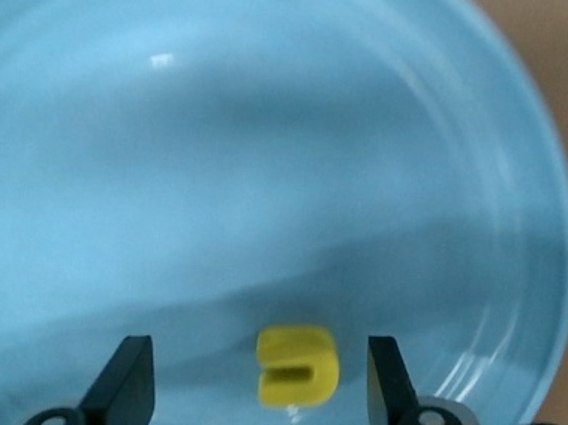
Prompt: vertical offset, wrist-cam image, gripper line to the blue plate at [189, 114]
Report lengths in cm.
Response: Moving 7.1 centimetres up aligns it.

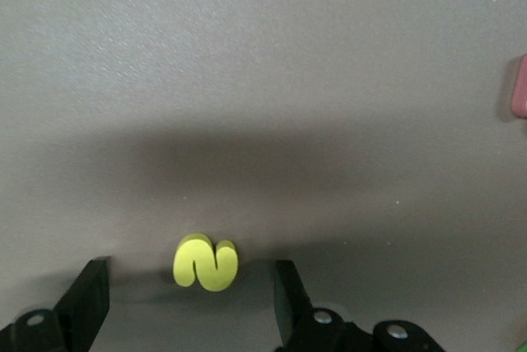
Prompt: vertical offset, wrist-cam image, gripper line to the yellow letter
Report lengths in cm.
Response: Moving 1.2 centimetres up aligns it.

